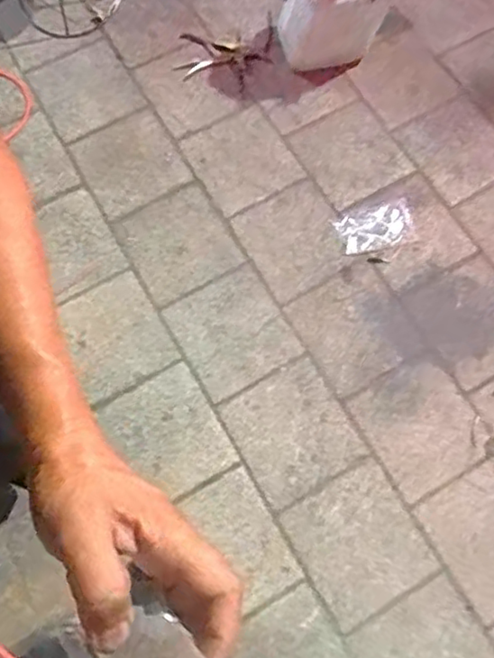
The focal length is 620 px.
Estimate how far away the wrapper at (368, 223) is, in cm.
149.3
